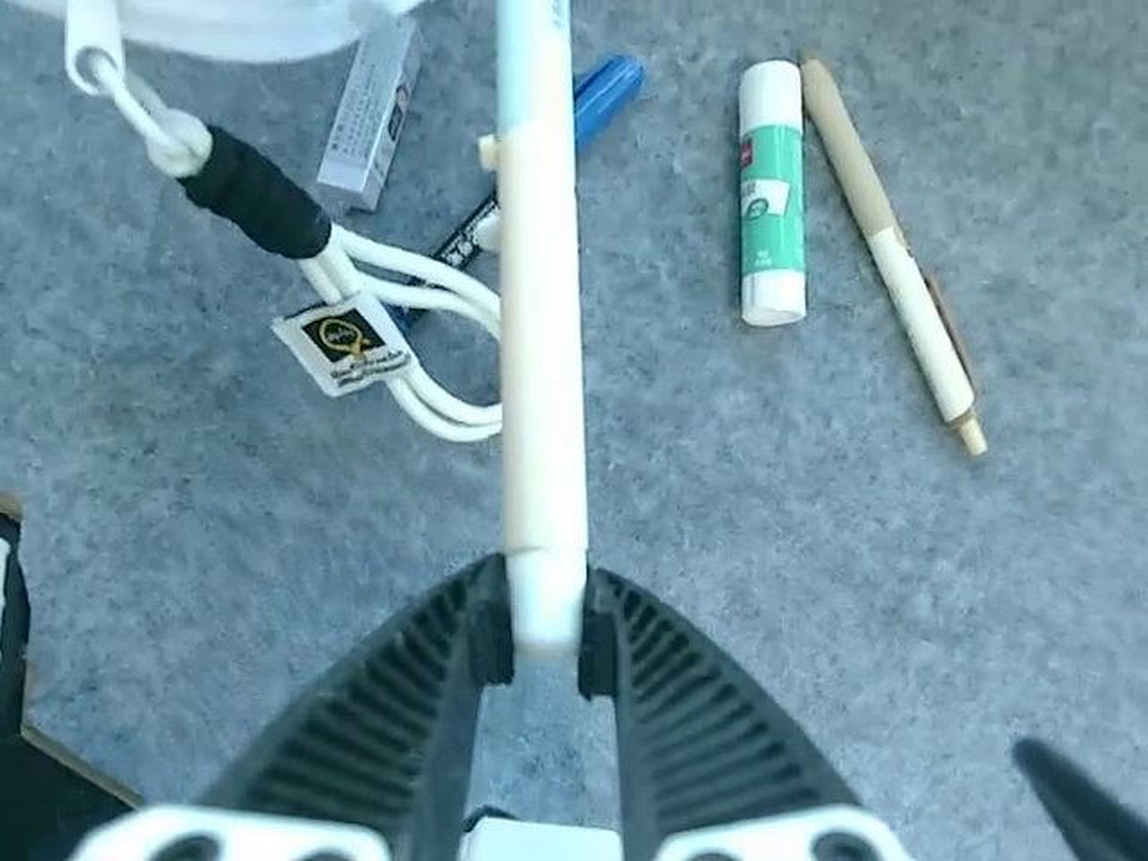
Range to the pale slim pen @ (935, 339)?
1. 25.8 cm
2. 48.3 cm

1

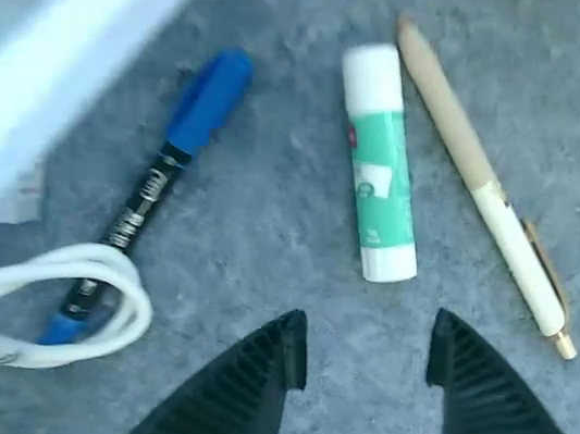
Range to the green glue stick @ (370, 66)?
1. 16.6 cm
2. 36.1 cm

1

